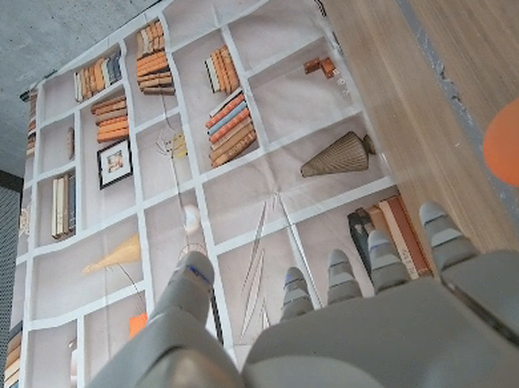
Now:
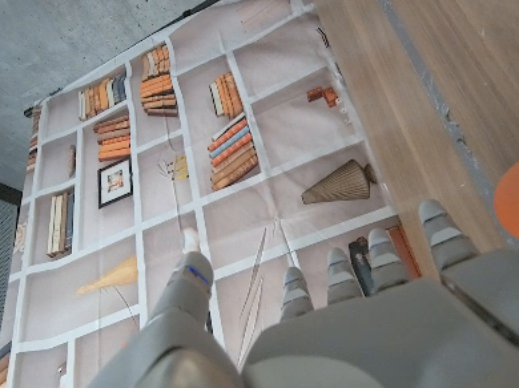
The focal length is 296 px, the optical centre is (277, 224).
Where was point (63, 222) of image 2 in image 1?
[65, 204]
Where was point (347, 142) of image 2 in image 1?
[346, 114]
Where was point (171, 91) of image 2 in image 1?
[166, 68]
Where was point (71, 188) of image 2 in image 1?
[71, 170]
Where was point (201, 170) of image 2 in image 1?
[200, 147]
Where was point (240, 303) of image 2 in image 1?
[242, 275]
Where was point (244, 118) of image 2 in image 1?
[241, 93]
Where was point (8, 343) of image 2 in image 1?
[20, 322]
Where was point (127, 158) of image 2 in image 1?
[125, 139]
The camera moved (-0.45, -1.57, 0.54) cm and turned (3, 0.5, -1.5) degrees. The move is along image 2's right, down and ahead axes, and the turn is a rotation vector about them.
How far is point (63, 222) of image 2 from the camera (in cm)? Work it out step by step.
Match in image 1: (65, 204)
Lens distortion: small
Without the rotation = (65, 204) rotated by (-3, -0.5, 1.5) degrees = (62, 214)
Shift in y = 214 − 222 = -8 px, too small to triangulate
Depth ≈ 70.4 cm
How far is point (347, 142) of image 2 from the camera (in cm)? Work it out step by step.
Match in image 1: (346, 114)
Lens distortion: small, but non-square pixels can throw off triangulation
Depth ≈ 56.4 cm
